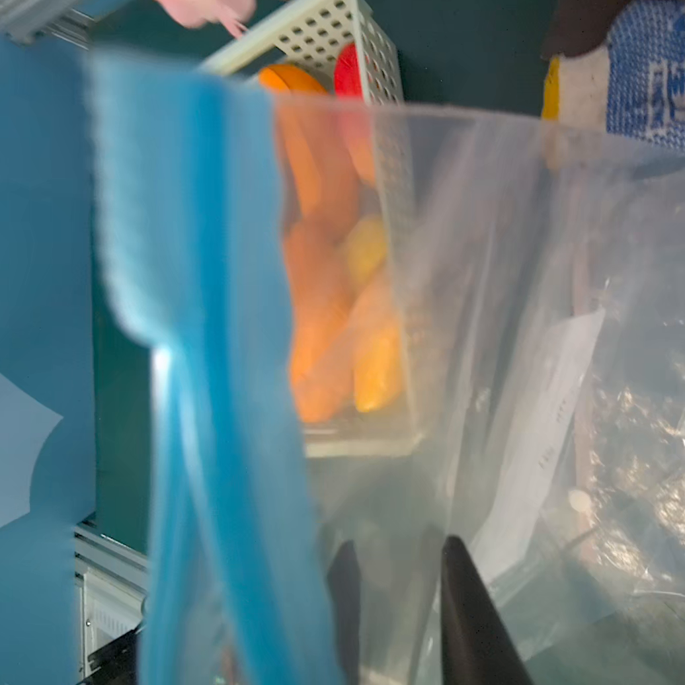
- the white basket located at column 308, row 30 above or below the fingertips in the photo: Above
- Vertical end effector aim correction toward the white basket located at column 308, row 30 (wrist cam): Up
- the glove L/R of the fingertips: Right
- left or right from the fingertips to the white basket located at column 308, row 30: Left
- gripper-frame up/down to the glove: Up by 0.083 m
